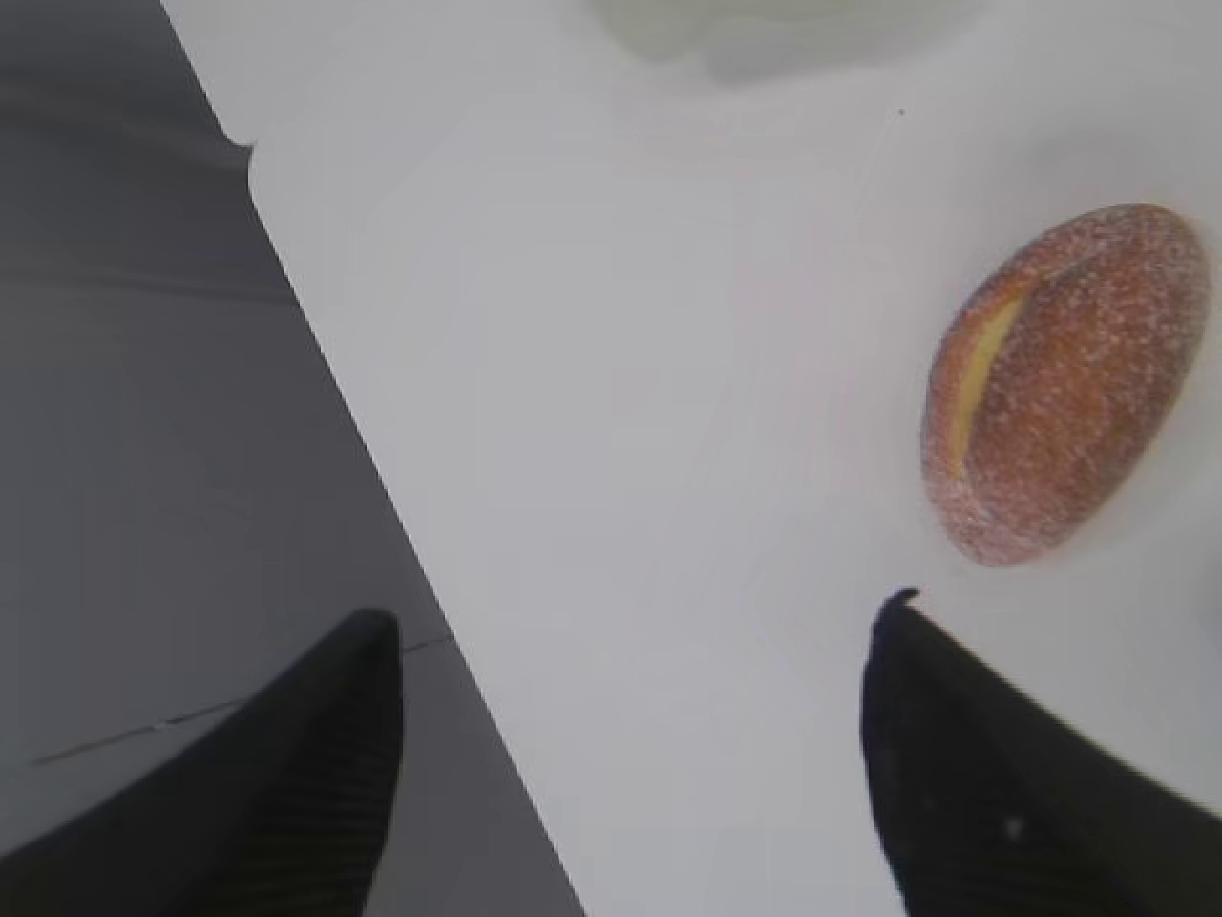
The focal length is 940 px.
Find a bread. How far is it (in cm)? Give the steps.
Pixel: (1062, 363)
Opposite edges: (949, 536), (1166, 210)
Size in the image = sqrt((1166 - 949)^2 + (536 - 210)^2) = 392 px
Physical size ≈ 11.1 cm
Distance from the camera = focal length * physical size / size in the image = 940 * 11.1 / 392 = 26.6 cm
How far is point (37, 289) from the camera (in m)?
0.69
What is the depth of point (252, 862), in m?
0.08
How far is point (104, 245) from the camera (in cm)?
74.4
